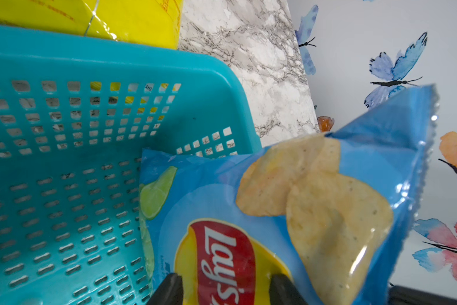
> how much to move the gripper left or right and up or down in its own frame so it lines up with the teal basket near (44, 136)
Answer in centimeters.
12.3 cm to the left / 4.8 cm up
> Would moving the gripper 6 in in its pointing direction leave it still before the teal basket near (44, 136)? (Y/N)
N
